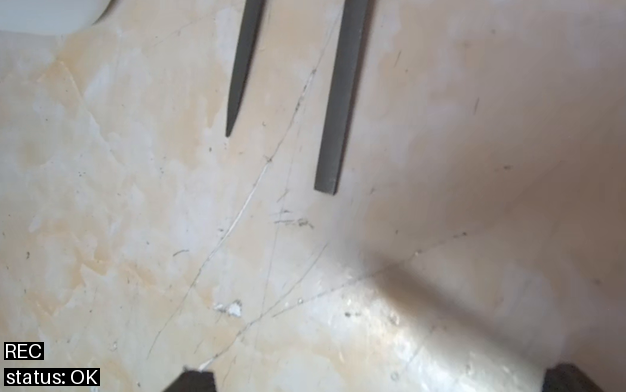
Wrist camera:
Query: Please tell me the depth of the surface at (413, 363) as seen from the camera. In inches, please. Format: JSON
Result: {"result_in": 4.7}
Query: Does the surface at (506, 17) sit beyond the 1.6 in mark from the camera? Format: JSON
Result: {"result": true}
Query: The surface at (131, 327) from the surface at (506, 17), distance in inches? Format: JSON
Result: {"result_in": 7.8}
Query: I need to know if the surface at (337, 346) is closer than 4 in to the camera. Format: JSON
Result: {"result": false}
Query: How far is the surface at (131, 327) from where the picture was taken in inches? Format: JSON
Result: {"result_in": 8.0}
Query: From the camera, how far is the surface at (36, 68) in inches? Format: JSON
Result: {"result_in": 9.3}
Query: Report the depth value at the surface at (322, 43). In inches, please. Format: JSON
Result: {"result_in": 5.0}
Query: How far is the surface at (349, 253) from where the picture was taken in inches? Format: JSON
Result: {"result_in": 5.0}
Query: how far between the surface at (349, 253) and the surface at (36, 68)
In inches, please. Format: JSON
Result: {"result_in": 8.2}
